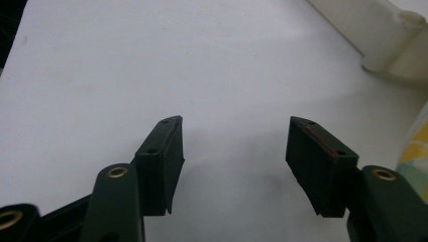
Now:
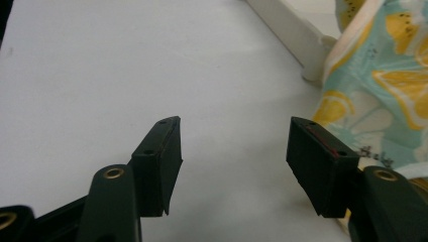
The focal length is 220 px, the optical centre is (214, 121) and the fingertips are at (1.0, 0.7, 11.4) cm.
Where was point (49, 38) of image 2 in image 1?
[65, 26]
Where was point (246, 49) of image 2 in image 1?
[289, 35]
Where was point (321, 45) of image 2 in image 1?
[398, 24]
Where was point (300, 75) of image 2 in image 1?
[359, 64]
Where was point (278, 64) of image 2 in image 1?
[329, 51]
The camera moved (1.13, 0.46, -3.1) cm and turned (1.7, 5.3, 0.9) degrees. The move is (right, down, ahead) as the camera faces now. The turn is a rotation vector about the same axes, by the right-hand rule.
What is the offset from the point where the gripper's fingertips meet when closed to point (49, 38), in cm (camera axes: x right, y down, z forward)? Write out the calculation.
Match in image 1: (65, 26)
Lens distortion: small
With the camera's turn undone = (65, 26) rotated by (-1.7, -5.3, -0.9) degrees = (34, 30)
Shift in x = 34 - 49 = -15 px
Pixels from centre = 34 - 214 = -180 px
Depth = (focal length · move right - pixels from centre · move ahead) / shift = (220 · 1.13 - (-180) · (-3.1)) / (-15) = (248.6 - 558) / (-15) = -309.4 / (-15) = 20.6 cm
Right of the camera ≈ -15.6 cm
Down from the camera ≈ -7.8 cm
Offset = (right, down, depth) - fingertips = (-15.6, -7.8, 20.6) - (1.0, 0.7, 11.4) = (-16.6, -8.5, 9.2) cm
Between the fingers? no
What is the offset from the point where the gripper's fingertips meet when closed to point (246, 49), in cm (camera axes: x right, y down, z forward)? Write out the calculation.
Match in image 1: (289, 35)
Lens distortion: small
With the camera's turn undone = (289, 35) rotated by (-1.7, -5.3, -0.9) degrees = (265, 44)
Shift in x = 265 - 246 = 19 px
Pixels from centre = 265 - 214 = 51 px
Depth = (focal length · move right - pixels from centre · move ahead) / shift = (220 · 1.13 - 51 · (-3.1)) / 19 = (248.6 - (-158.1)) / 19 = 406.7 / 19 = 21.4 cm
Right of the camera = (x - centre x) · depth / focal length = (246 - 214) · 21.4 / 220 = 3.1 cm
Down from the camera = (y - centre y) · depth / focal length = (49 - 121) · 21.4 / 220 = -7.0 cm
Offset = (right, down, depth) - fingertips = (3.1, -7.0, 21.4) - (1.0, 0.7, 11.4) = (2.1, -7.7, 10.0) cm
Between the fingers? no
